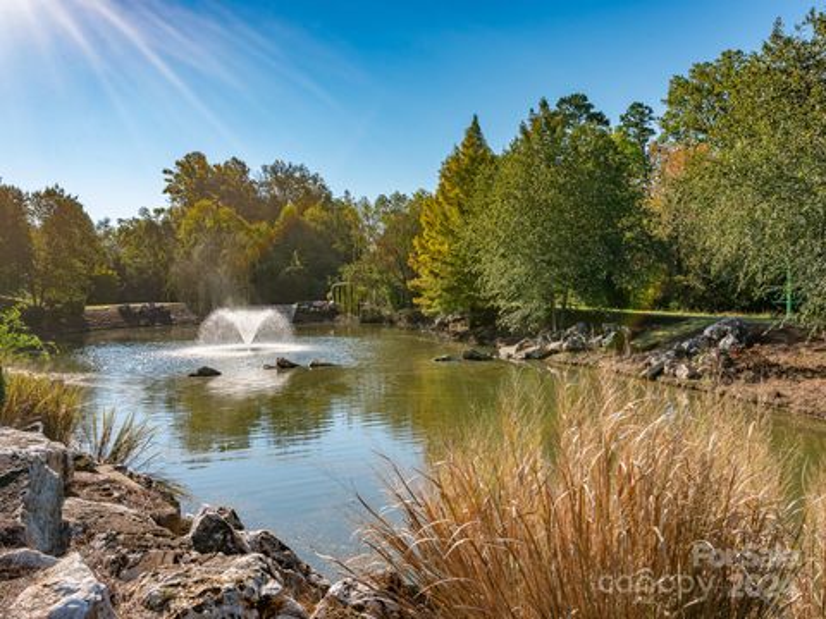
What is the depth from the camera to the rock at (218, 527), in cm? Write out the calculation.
Edges: (189, 530), (244, 530)
True size across the line of sight: about 32.0 cm
Apparent size = 244 - 189 = 55 px
Focal length: about 670 px
Depth = focal length * true size / apparent size = 670 * 32.0 / 55 = 389.8 cm
